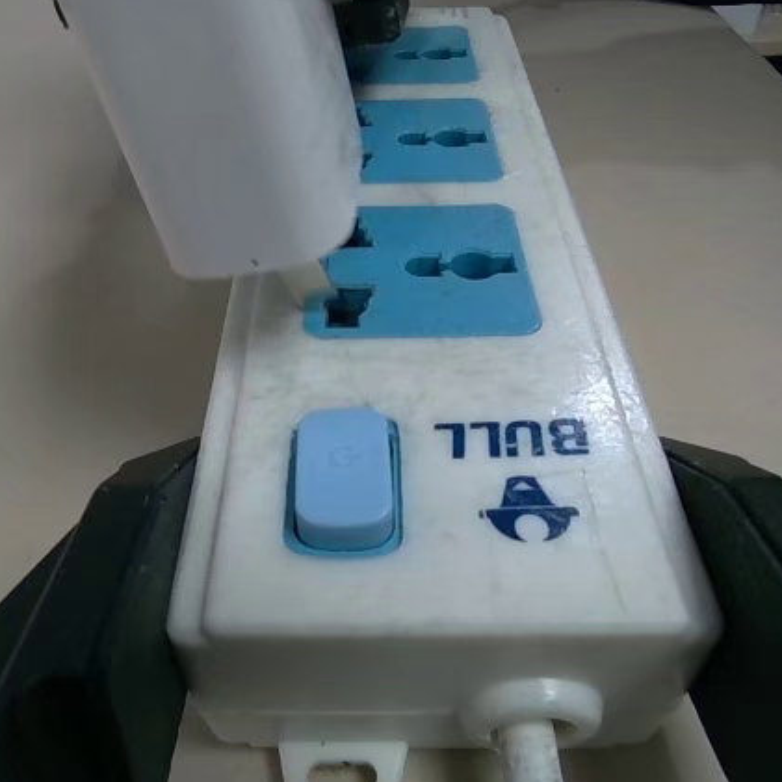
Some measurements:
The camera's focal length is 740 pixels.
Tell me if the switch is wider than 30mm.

nope

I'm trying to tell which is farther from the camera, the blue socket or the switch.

The more distant is the blue socket.

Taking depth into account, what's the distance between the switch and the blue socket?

It's about 47mm.

